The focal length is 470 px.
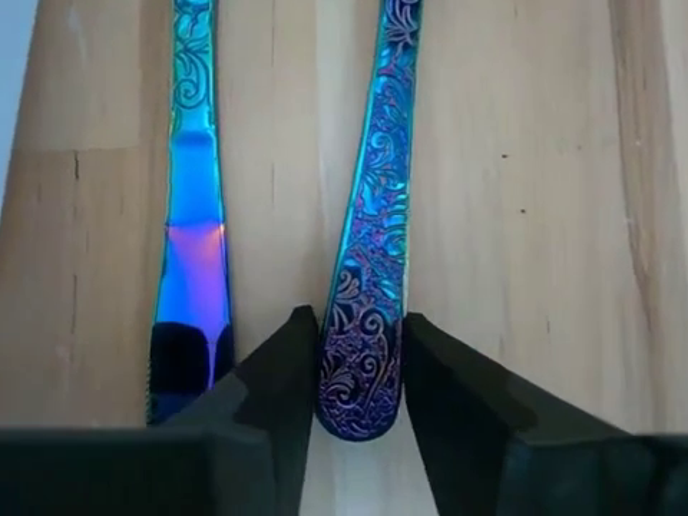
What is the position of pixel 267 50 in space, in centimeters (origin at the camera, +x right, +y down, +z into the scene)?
(-1.8, -4.8, 10.6)

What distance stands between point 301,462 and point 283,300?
0.036m

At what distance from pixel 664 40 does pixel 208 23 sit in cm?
10.6

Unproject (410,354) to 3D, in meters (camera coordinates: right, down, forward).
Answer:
(0.013, 0.019, 0.095)

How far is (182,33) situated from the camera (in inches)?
4.00

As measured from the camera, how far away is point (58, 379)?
0.314 ft

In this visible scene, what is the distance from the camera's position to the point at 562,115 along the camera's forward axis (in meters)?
0.110

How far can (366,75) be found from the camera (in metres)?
0.108

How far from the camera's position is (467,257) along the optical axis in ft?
0.350

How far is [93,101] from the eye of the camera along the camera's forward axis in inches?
4.03

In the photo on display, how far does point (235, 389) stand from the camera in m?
0.068

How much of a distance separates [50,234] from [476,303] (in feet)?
0.314

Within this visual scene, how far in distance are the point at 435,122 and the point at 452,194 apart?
17 mm

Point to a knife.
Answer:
(188,228)

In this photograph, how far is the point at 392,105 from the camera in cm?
10.1
